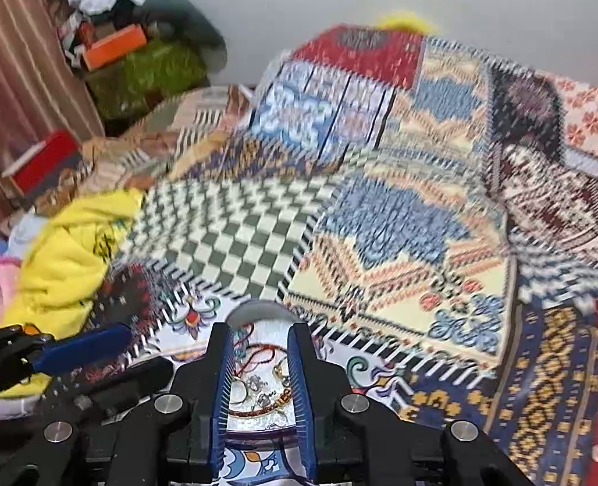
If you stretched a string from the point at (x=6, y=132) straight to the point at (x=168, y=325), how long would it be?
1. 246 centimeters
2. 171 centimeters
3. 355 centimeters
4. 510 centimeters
2
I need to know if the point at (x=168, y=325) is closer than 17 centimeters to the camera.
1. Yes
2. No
2
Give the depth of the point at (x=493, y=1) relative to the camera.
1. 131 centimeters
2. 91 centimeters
2
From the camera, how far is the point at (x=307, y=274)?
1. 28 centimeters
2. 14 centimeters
1
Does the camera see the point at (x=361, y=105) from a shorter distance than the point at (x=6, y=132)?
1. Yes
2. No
1
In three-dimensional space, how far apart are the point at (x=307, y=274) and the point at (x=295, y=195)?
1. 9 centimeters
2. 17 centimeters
1
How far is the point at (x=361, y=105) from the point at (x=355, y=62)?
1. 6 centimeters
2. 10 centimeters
2
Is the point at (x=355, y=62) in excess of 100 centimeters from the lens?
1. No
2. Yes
1
